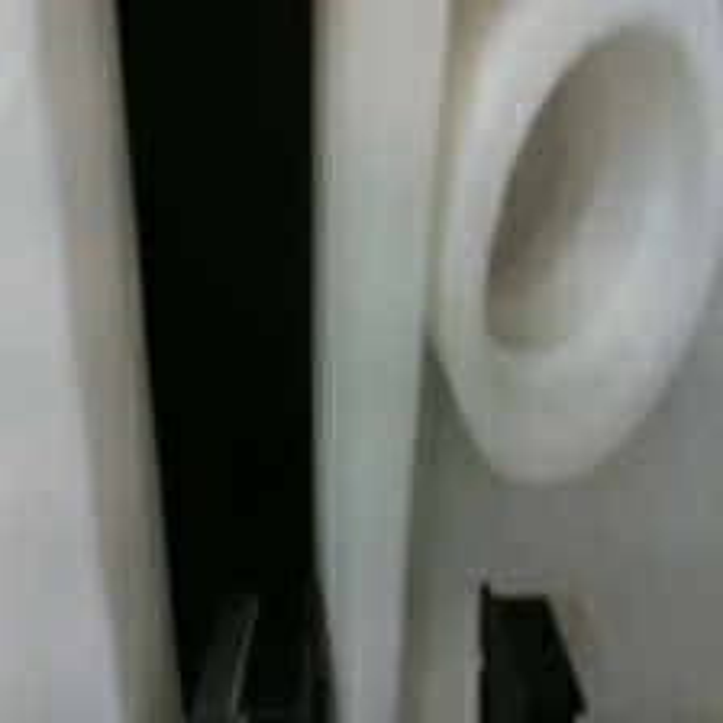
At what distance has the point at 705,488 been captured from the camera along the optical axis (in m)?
0.116

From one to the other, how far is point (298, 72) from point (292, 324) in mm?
21

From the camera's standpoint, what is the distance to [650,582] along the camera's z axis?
12.1 centimetres

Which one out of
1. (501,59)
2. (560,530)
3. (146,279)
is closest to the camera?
(501,59)

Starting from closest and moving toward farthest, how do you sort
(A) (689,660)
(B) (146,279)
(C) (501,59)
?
(C) (501,59)
(B) (146,279)
(A) (689,660)

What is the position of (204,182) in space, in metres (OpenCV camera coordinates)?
(-0.022, -0.013, 0.069)

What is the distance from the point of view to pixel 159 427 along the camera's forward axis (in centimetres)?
7.6

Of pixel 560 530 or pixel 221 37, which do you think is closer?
pixel 221 37

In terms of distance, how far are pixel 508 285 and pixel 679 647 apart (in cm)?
9.2

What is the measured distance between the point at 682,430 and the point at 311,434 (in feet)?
0.263

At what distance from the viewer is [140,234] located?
67 mm

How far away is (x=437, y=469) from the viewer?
94mm

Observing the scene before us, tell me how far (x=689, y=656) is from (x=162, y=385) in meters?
0.135

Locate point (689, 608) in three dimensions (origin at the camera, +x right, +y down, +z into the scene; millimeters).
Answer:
(80, 35, 128)

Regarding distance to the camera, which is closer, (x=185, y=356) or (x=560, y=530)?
(x=185, y=356)

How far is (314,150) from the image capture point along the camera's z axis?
7.1 cm

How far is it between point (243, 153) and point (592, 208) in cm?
4.8

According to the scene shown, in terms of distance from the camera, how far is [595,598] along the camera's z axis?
117 mm

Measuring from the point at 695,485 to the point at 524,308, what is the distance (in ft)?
0.226

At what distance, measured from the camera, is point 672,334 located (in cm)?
6.1

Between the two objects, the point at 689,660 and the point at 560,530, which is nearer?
the point at 560,530

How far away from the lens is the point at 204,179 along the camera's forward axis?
2.72 inches

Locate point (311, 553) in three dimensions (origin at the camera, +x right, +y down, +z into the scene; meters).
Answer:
(-0.010, 0.020, 0.090)
